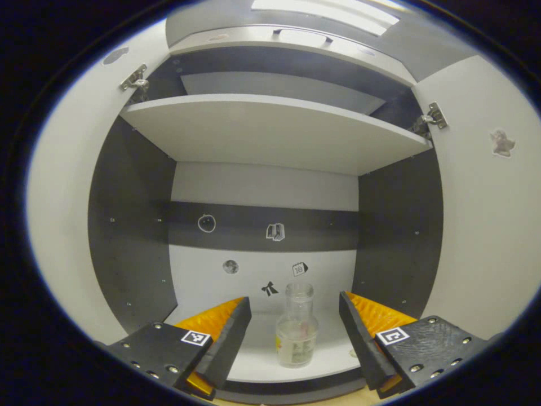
The range from the camera to the point at (183, 112) is 0.206 m.
The additional distance from the camera to the point at (194, 265), beyond the point at (143, 222), is 0.119 m.
The distance from the camera to the point at (250, 98) is 0.192 m.
Measured from the camera, the point at (349, 231) is 0.462 m away.
The z-distance from the camera to the point at (265, 145) is 0.328 m.
Measured from the camera, the point at (395, 302) is 0.258 m away.
